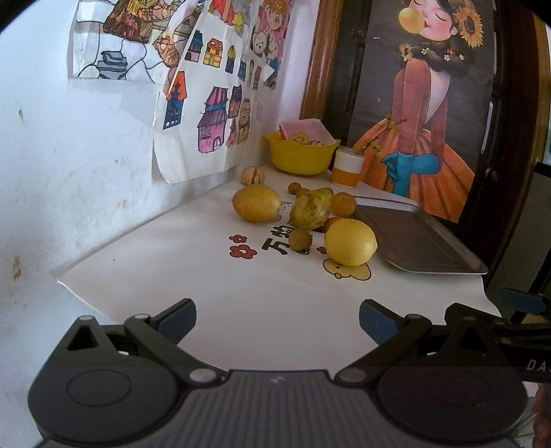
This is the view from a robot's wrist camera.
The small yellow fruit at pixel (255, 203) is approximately 6.6 centimetres in width.
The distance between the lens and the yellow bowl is 63.3 centimetres.
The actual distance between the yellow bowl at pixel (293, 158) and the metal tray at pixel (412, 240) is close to 36.5 centimetres.
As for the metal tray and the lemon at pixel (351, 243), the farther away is the metal tray.
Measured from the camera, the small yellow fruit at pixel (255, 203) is 33.7 centimetres away.
